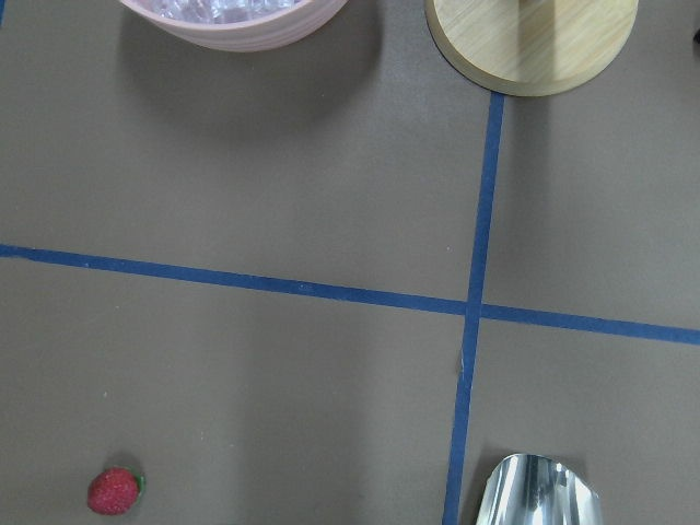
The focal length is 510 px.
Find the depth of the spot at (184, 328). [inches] Approx. 14.6 inches.
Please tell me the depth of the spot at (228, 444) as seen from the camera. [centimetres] Approx. 36.1 centimetres.
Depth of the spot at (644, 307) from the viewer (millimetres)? Approx. 348 millimetres.
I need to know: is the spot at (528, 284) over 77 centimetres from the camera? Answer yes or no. No.
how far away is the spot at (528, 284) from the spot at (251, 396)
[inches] Approx. 8.4 inches.
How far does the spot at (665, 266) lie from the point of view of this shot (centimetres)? Approx. 35.0 centimetres.
